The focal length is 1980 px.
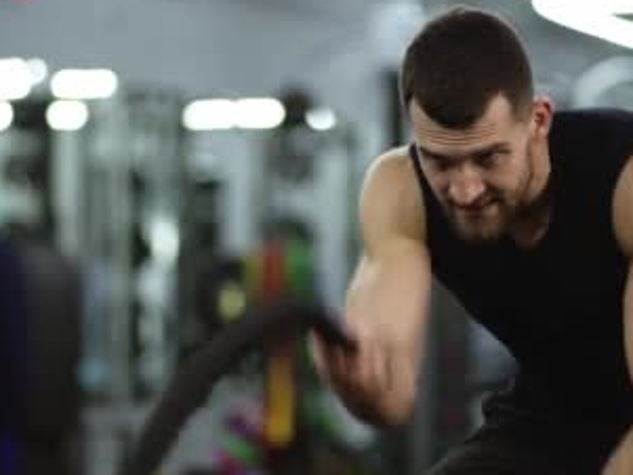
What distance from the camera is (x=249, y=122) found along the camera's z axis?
9.22m

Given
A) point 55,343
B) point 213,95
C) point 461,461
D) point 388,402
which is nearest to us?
point 388,402

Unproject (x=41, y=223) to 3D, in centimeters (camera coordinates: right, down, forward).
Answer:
(-107, -5, 770)

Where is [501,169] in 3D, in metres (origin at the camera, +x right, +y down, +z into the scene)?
(0.20, -0.07, 2.15)

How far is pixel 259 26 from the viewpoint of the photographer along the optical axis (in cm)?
945

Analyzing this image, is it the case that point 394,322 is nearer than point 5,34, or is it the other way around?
point 394,322

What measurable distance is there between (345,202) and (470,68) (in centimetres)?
782

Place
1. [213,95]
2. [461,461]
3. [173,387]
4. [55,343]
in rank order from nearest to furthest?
[173,387] → [461,461] → [55,343] → [213,95]

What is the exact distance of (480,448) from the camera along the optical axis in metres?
2.52

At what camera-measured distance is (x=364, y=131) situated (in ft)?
34.7

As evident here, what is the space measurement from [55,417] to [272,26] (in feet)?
10.1

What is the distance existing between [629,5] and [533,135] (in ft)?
25.1

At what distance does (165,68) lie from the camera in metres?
8.48

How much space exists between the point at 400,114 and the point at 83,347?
150 cm

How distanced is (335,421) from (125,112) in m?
1.59

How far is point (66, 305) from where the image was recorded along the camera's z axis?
716cm

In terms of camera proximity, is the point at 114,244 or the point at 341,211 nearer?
the point at 114,244

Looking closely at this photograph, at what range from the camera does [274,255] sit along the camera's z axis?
7.68m

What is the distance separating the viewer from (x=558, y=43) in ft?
42.5

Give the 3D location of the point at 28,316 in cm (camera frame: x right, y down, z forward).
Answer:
(-101, 28, 693)

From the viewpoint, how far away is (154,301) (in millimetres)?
8651

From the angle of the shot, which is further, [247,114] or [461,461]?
[247,114]

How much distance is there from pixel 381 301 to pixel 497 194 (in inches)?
8.7
